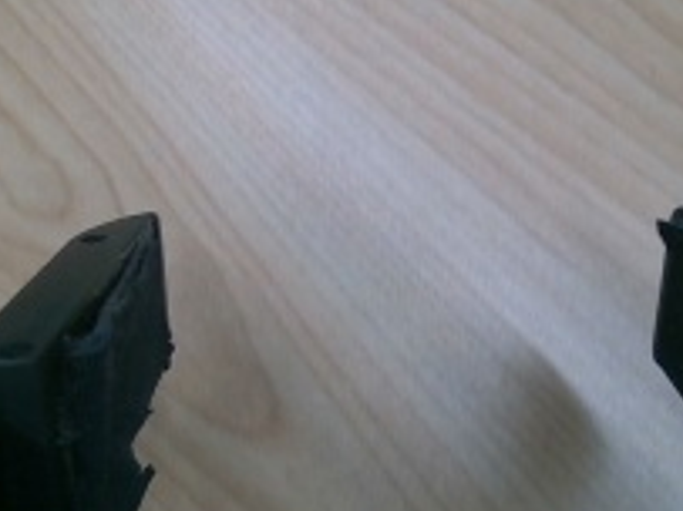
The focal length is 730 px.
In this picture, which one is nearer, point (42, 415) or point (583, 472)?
point (42, 415)

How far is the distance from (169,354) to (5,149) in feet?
0.159

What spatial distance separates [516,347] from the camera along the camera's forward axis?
121 mm

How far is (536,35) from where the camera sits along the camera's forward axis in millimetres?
148

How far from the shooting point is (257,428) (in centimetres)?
11.3

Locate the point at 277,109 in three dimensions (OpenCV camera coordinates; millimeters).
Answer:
(-12, -28, 136)

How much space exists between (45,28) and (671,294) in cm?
12.0

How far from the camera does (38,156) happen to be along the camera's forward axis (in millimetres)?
128

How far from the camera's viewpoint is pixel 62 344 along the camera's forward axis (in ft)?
0.222

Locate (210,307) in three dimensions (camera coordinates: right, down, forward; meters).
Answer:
(-0.021, 0.008, 0.120)

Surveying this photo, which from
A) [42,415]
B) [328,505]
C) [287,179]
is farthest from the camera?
[287,179]

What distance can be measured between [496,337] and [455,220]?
0.072 ft

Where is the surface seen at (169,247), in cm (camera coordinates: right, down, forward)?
(-2.9, -0.2, 12.4)

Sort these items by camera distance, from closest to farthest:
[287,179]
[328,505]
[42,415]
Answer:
[42,415], [328,505], [287,179]

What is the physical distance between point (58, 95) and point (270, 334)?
6.0 cm

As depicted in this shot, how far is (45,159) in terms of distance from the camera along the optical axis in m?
0.128

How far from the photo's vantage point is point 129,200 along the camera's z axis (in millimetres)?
126

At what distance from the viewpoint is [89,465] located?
0.234ft

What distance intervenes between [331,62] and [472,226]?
43mm

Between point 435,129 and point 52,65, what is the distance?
73mm

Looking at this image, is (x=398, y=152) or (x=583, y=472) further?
(x=398, y=152)

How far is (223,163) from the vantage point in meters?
0.130
